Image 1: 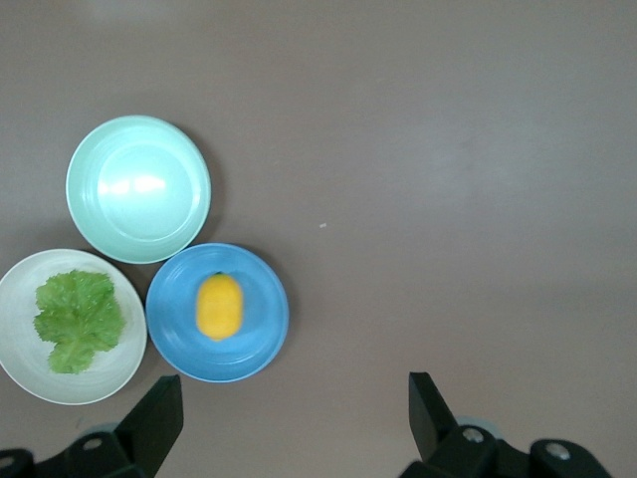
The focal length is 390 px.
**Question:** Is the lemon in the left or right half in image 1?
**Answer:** left

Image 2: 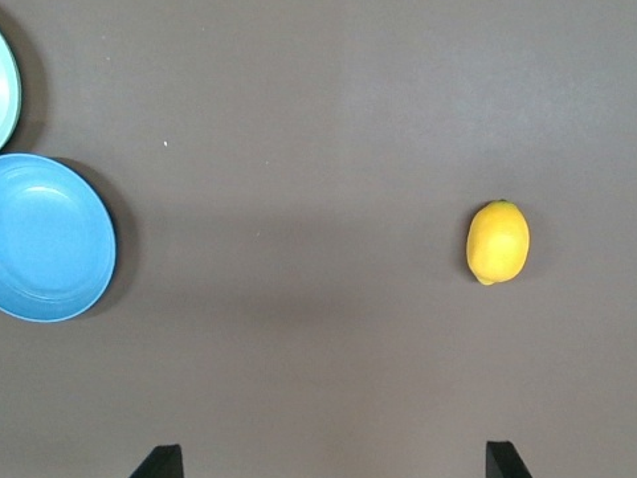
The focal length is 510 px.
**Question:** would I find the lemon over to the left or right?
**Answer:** right

